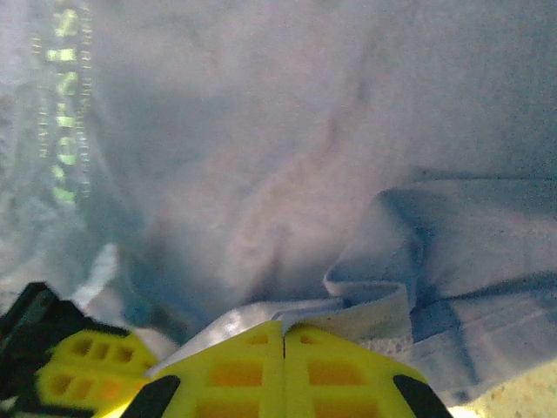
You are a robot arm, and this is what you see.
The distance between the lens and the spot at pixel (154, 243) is 24.9 cm.
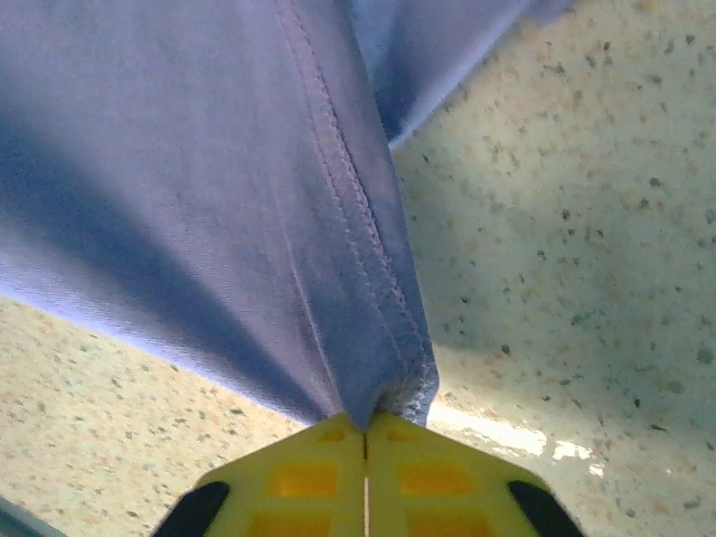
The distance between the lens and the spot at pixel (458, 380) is 13.0 cm.
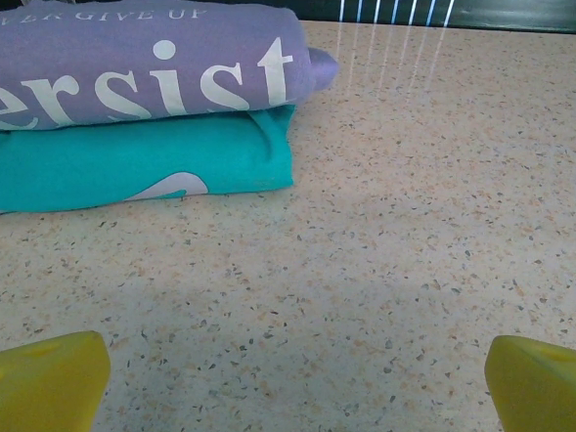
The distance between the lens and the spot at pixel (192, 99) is 18.4 cm.
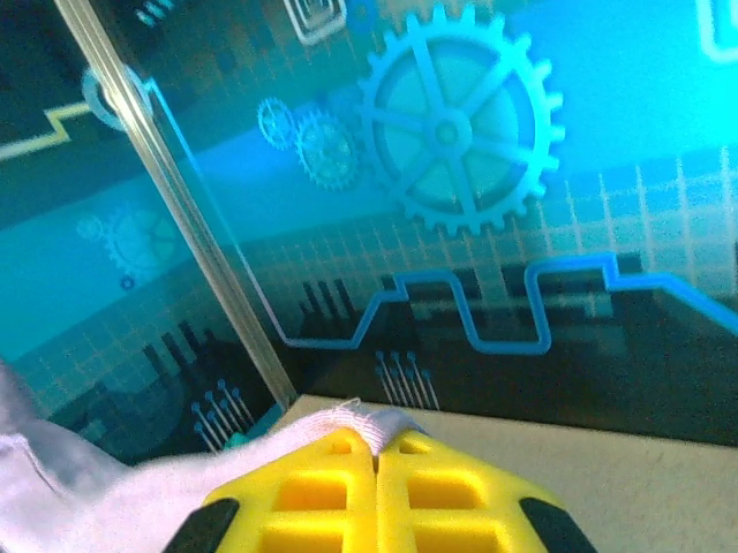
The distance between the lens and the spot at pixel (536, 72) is 49.4 cm.
